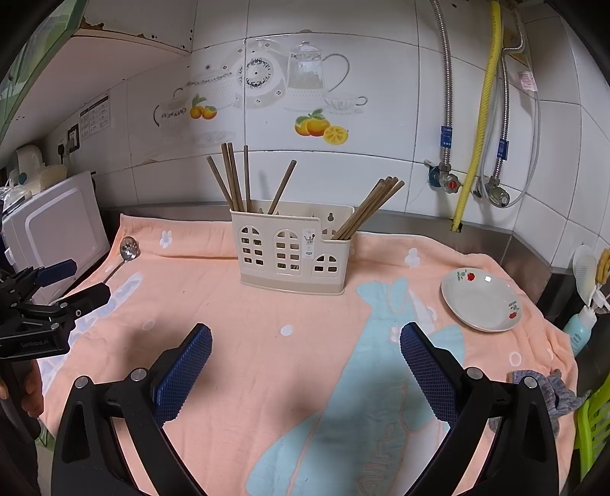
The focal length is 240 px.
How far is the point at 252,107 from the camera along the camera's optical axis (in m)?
0.372

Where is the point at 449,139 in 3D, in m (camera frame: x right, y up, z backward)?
(0.262, 0.216, -0.324)

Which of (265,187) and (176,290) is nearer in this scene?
(176,290)

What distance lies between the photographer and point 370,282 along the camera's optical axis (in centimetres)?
43.9

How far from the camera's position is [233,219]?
14.21 inches

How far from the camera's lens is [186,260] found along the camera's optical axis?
48.8 cm

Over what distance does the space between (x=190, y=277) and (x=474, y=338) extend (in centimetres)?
53.9

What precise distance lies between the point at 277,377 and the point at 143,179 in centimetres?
55.0

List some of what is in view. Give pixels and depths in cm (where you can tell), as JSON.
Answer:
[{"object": "cream utensil holder", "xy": [291, 253], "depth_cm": 37.1}, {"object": "white saucer", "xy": [481, 300], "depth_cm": 36.6}, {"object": "grey cloth", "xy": [545, 388]}, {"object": "white appliance", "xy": [57, 225]}, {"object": "slotted steel spoon", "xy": [128, 250], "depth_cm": 47.7}, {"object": "peach towel", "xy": [267, 324], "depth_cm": 34.5}]

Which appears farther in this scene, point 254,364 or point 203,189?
point 203,189

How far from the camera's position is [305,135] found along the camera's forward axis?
39.6cm

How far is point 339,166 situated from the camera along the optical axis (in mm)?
420

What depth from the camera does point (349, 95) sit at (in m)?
0.344

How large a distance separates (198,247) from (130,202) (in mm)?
281

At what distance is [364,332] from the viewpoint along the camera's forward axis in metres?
0.334

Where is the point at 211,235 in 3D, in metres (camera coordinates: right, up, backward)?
(-0.199, 0.051, -0.474)

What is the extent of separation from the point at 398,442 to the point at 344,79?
546 mm

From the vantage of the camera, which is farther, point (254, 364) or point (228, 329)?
point (228, 329)
